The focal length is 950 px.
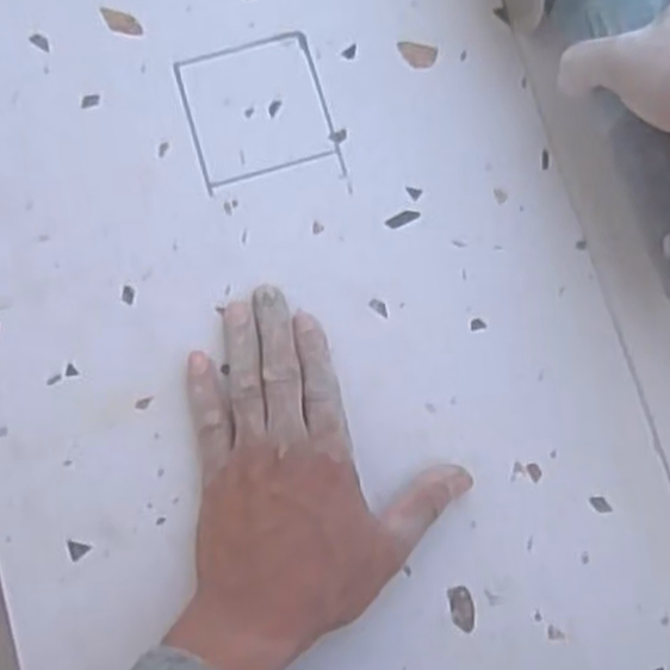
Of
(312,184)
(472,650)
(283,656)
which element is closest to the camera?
(283,656)

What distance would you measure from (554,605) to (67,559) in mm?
253

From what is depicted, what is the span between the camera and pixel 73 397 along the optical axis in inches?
20.36

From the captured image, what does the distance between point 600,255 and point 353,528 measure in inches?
8.10

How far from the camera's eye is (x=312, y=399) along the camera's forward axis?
492mm

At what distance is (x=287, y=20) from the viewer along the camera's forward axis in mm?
558

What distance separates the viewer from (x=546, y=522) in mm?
494

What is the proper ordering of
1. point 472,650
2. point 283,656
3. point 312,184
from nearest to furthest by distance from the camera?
point 283,656 → point 472,650 → point 312,184

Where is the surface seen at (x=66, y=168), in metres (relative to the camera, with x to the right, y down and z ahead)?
(-0.149, -0.092, 0.544)

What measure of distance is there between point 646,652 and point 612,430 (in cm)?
11.5

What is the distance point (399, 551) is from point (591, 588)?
0.347 feet

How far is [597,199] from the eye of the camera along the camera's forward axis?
52.8cm

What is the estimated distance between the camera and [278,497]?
46.0cm

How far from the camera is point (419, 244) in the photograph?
527mm

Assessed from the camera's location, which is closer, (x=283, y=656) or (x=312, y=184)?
(x=283, y=656)

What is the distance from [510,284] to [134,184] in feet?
0.708

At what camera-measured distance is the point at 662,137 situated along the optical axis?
46.0 centimetres

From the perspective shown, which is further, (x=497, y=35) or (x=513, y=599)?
(x=497, y=35)

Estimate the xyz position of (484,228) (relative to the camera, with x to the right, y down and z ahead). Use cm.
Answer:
(8.3, -5.9, 52.6)

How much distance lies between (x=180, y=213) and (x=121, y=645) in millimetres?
231

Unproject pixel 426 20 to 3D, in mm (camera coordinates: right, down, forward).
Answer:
(53, -181, 554)

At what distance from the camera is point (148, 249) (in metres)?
0.533

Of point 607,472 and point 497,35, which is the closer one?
point 607,472
